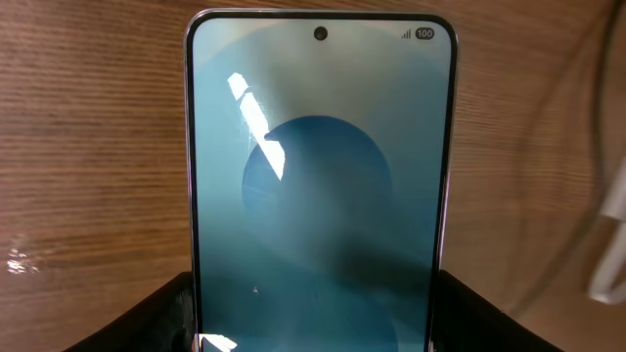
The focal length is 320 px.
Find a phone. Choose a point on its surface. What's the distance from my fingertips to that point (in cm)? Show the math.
Where the fingertips would meet: at (310, 289), depth ≈ 9.5 cm
Phone: at (320, 86), depth ≈ 8.3 cm
Ahead = object depth − fingertip depth = 8.3 − 9.5 = -1.2 cm
Right of the fingertips ≈ 0.3 cm
Down from the fingertips ≈ -5.7 cm
Distance = √(ahead² + right² + down²) = √((-1.2)² + 0.3² + (-5.7)²) = 5.8 cm
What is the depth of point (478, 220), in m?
0.220
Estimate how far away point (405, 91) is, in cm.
8.3
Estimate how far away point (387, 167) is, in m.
0.086
